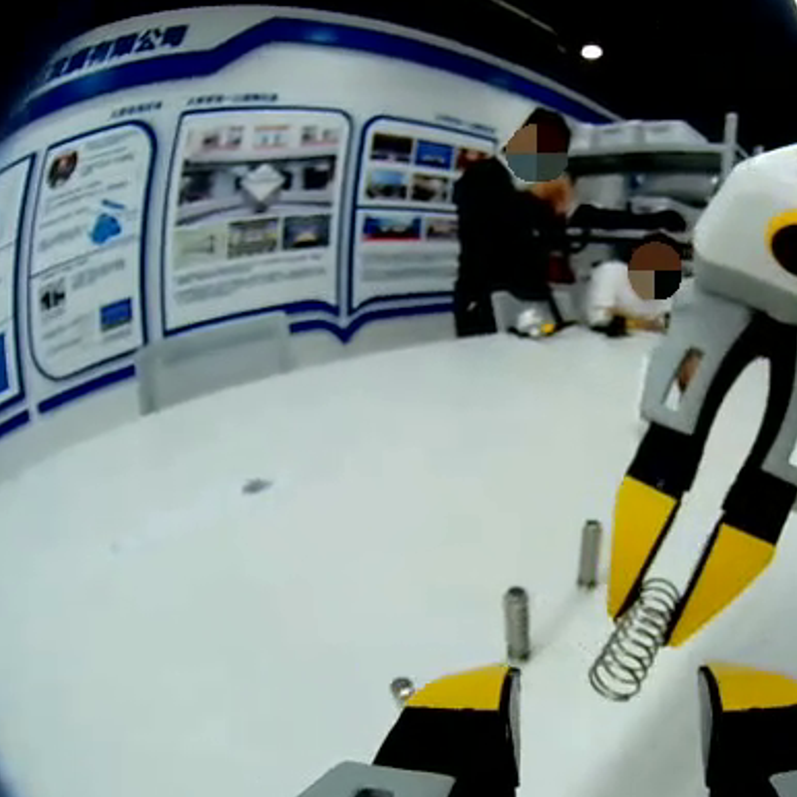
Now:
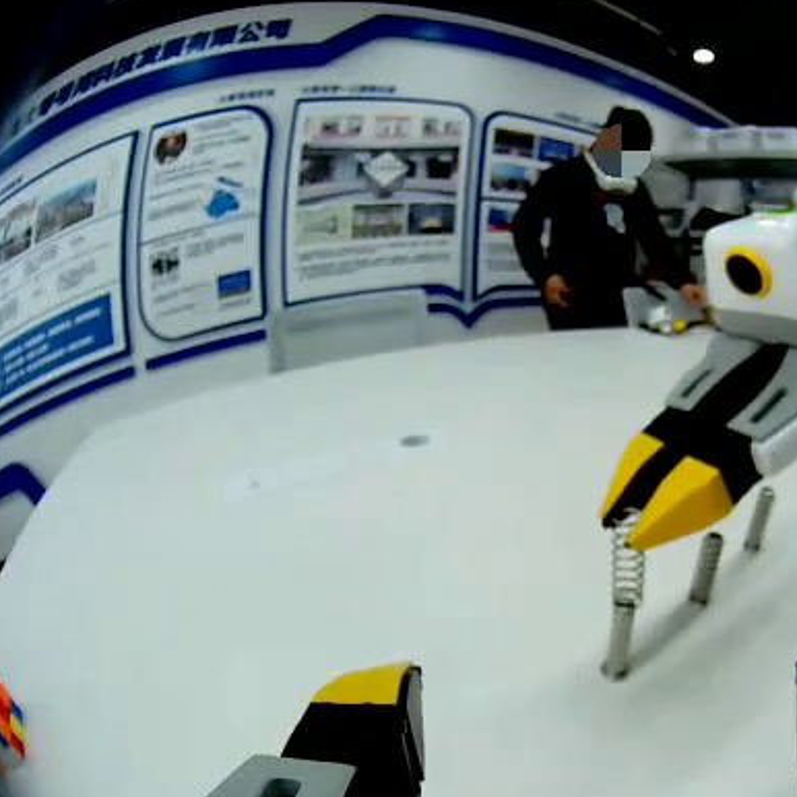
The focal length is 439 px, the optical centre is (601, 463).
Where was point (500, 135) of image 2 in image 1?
[378, 140]
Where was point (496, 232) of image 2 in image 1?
[371, 241]
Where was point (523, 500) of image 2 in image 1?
[355, 548]
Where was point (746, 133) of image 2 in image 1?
[629, 127]
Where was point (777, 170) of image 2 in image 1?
[662, 163]
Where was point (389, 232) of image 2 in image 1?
[264, 248]
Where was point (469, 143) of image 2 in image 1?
[347, 150]
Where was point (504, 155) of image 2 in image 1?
[381, 161]
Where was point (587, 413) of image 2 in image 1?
[435, 438]
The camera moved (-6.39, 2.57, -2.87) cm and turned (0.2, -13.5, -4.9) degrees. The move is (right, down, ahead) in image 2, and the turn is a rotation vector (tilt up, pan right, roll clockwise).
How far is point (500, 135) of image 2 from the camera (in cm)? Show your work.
In image 1: (378, 140)
Lens distortion: too large to triangulate
Depth ≈ 182.6 cm
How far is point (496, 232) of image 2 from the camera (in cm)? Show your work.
In image 1: (371, 241)
Lens distortion: too large to triangulate
Depth ≈ 209.7 cm
